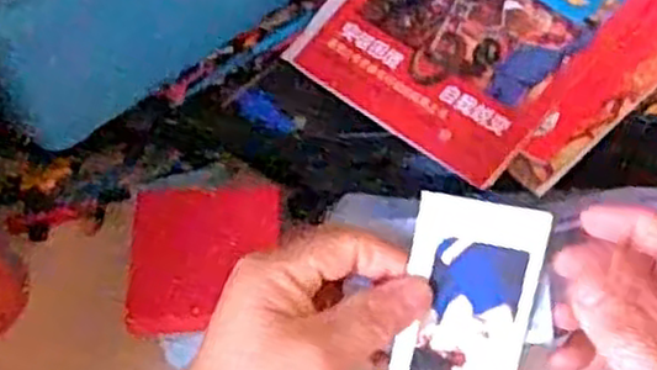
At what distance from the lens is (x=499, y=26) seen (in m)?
0.587

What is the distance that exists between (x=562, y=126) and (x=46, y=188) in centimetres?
35.1

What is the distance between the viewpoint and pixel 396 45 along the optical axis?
23.74 inches

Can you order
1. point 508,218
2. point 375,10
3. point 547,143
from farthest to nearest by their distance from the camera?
point 375,10 > point 547,143 > point 508,218

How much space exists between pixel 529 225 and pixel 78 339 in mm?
398

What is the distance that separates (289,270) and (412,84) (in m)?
0.268

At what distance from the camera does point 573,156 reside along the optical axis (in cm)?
54.9

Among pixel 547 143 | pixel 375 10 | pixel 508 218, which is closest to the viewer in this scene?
pixel 508 218

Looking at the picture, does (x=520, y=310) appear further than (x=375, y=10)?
No

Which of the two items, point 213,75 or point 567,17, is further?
point 213,75

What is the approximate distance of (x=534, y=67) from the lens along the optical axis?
0.565 m

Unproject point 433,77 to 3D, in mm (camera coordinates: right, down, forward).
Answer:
(68, -70, 585)

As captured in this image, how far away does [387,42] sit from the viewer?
23.88 inches

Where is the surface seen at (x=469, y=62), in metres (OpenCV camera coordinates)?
(0.091, -0.079, 0.581)

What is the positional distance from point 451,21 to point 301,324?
1.052 feet

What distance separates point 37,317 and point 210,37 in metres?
0.227

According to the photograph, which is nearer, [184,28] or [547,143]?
[547,143]

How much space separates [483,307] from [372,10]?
1.024ft

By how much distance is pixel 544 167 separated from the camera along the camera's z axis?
546mm

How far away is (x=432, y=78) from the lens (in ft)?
1.918

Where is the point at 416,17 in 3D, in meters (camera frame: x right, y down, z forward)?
(0.059, -0.112, 0.608)

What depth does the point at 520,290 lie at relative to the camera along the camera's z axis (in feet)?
1.183

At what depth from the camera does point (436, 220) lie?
0.358m
